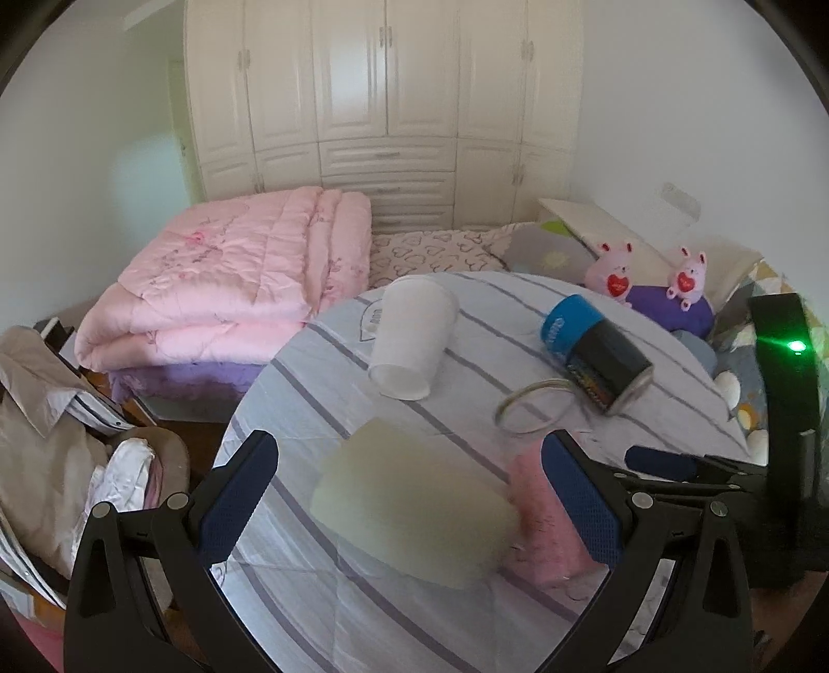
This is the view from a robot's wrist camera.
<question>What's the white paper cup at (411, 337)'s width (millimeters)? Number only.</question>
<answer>63</answer>
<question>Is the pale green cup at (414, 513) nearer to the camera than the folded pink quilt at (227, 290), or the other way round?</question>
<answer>pale green cup</answer>
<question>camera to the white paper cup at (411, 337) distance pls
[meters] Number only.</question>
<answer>0.252</answer>
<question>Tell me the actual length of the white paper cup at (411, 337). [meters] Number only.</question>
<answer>0.109</answer>
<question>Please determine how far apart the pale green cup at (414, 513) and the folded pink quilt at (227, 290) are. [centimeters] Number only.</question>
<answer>73.7</answer>
